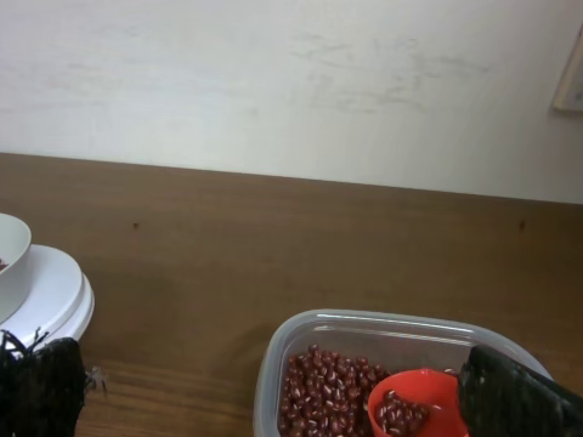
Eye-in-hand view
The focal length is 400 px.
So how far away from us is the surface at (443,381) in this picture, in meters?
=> Approx. 0.236 meters
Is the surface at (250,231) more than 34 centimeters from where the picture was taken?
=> Yes
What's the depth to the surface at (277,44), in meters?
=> Approx. 0.542 meters
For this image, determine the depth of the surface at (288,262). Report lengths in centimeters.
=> Approx. 42.3 centimeters
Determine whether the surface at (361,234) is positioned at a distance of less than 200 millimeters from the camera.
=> No
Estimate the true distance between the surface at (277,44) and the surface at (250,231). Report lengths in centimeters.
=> Approx. 26.7 centimeters
